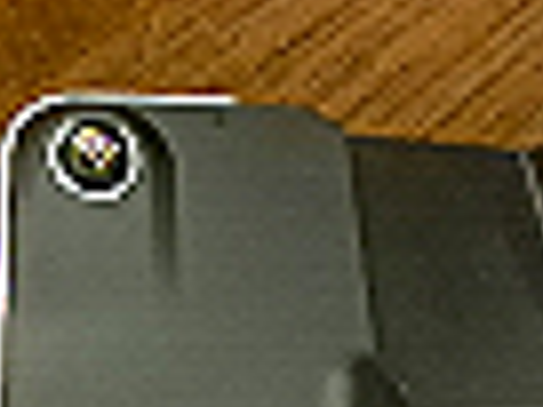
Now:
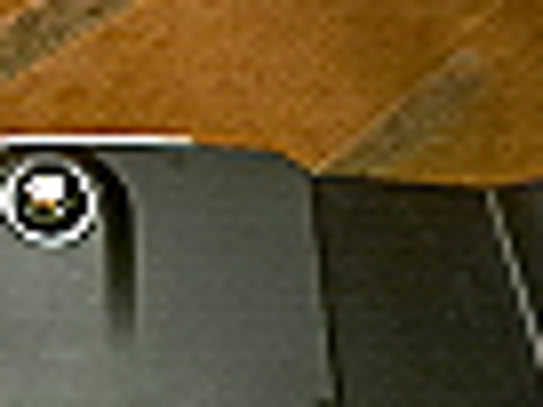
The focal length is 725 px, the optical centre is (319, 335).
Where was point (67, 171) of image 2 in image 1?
[113, 130]
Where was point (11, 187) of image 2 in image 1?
[58, 143]
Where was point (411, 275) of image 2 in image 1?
[447, 233]
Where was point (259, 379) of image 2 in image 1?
[301, 330]
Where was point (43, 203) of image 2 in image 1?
[88, 156]
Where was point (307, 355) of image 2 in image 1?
[347, 307]
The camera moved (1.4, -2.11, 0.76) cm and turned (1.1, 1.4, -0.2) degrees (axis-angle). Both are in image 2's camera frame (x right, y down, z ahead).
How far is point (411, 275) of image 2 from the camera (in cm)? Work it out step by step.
Same point in image 1: (447, 233)
Lens distortion: small
Corrected for the turn = (447, 233) rotated by (-1.1, -1.4, 0.2) degrees = (429, 248)
Shift in y = 248 - 275 = -27 px
Pixels from centre = 248 - 335 = -87 px
Depth = (focal length × move down - pixels from centre × move ahead) / shift = (725 × (-2.11) - (-87) × 0.76) / (-27) = (-1529.75 - (-66.12)) / (-27) = -1463.63 / (-27) = 54.2 cm
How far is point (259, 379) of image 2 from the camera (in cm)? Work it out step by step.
Same point in image 1: (301, 330)
Lens distortion: small
Corrected for the turn = (301, 330) rotated by (-1.1, -1.4, 0.2) degrees = (283, 344)
Shift in y = 344 - 379 = -35 px
Pixels from centre = 344 - 335 = 9 px
Depth = (focal length × move down - pixels from centre × move ahead) / shift = (725 × (-2.11) - 9 × 0.76) / (-35) = (-1529.75 - 6.84) / (-35) = -1536.59 / (-35) = 43.9 cm
